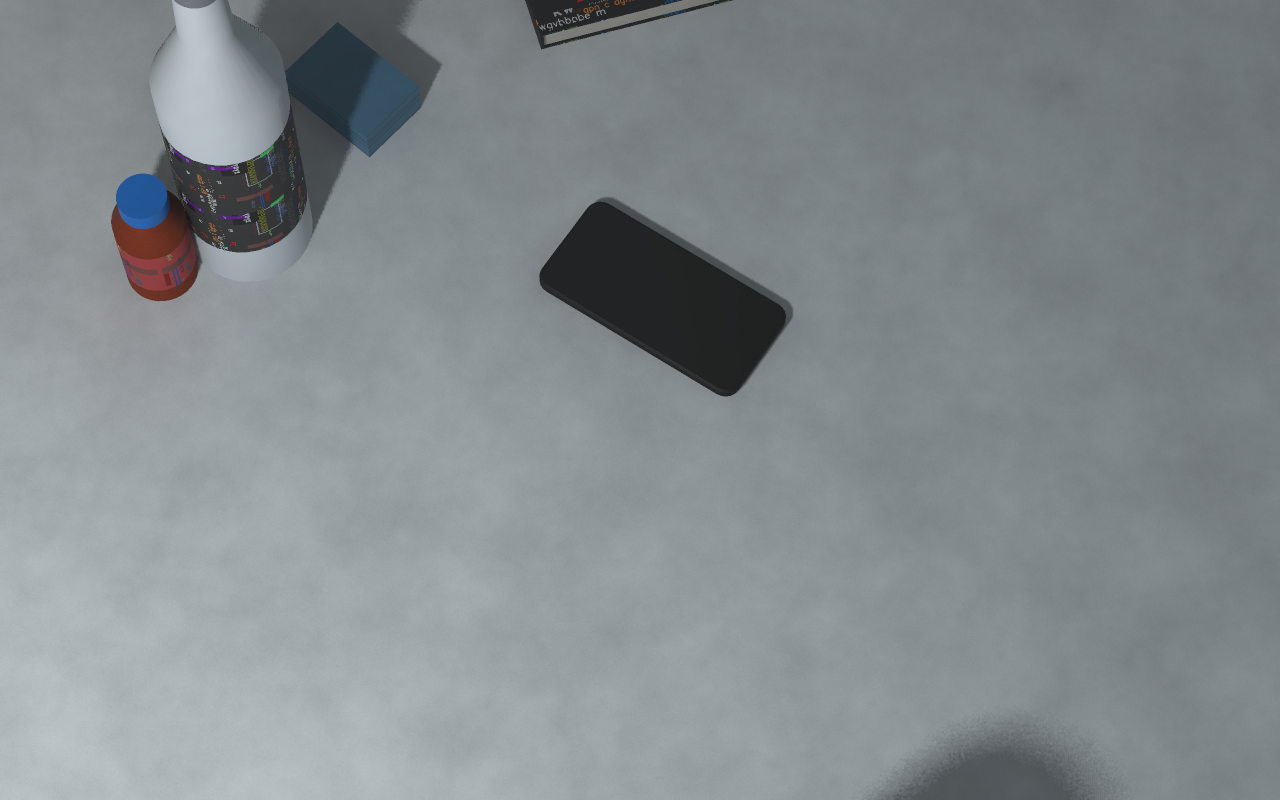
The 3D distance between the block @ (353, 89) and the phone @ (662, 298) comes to 0.8 ft.
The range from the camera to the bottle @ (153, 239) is 6.2 ft.
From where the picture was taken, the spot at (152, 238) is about 6.2 ft away.
